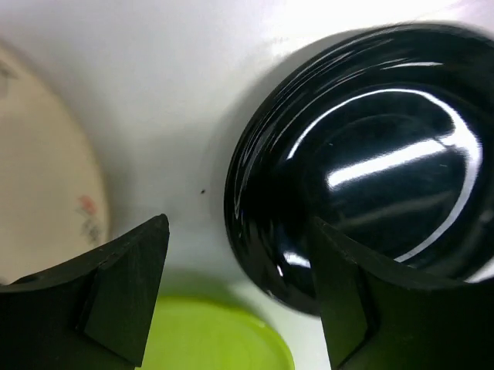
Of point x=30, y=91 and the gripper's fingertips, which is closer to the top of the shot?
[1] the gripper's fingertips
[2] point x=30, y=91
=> 2
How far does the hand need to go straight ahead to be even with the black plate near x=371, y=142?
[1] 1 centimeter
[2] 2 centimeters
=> 2
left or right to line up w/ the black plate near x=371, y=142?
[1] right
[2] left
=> 1
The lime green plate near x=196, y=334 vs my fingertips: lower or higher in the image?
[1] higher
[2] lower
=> 2
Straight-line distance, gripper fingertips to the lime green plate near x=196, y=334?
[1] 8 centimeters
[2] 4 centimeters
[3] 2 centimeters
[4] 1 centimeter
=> 1
